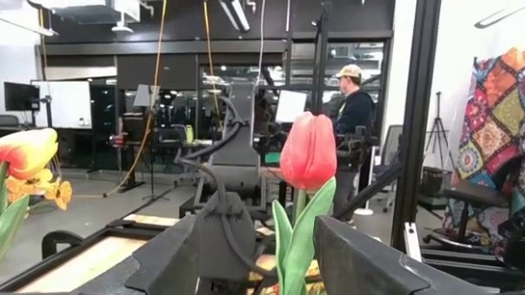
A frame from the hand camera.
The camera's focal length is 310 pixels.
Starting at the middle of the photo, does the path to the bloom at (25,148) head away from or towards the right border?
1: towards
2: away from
2
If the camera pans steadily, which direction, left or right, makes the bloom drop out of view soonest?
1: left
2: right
2
